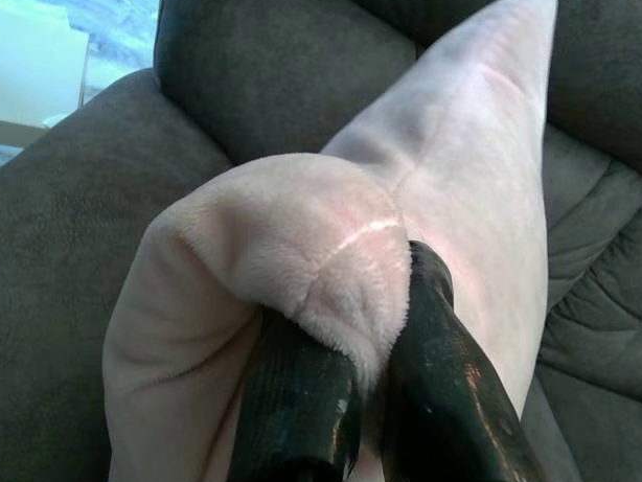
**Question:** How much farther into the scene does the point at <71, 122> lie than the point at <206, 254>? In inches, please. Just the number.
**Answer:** 13.3

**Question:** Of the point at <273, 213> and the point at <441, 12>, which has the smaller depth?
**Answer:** point at <273, 213>

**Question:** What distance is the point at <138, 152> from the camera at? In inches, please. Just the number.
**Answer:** 15.7

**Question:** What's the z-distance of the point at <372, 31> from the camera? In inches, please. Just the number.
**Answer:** 17.1

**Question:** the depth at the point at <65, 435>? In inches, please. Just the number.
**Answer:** 9.1

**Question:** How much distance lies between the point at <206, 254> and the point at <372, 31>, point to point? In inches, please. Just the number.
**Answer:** 16.8

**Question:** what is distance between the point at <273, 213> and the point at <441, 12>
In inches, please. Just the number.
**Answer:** 17.2

